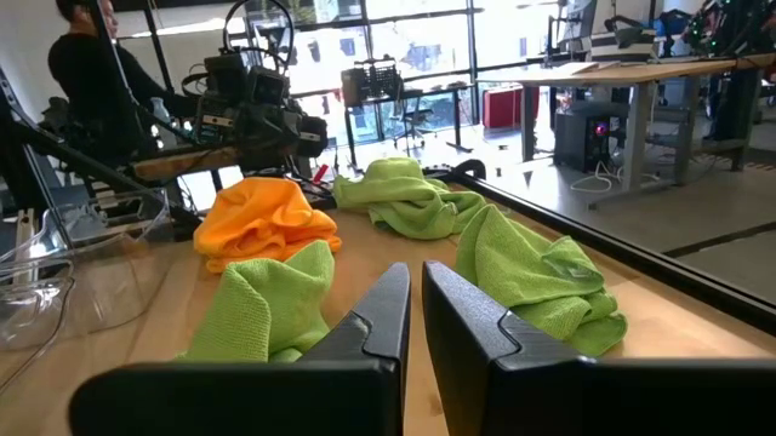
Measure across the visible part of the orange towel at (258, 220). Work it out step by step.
Physical span ≈ 17.0 cm
Edges: (195, 232), (316, 210)
Span in the image = √((316 − 195)² + (232 − 210)²) = 123 px
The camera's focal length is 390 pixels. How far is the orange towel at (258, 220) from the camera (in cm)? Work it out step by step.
Depth = focal length × physical span / span in the image = 390 × 17.0 / 123 = 53.9 cm
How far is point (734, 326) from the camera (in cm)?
33.2
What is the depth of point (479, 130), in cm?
475.8
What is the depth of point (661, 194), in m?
2.829
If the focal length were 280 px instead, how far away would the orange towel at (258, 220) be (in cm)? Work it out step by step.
Depth = focal length × physical span / span in the image = 280 × 17.0 / 123 = 38.7 cm
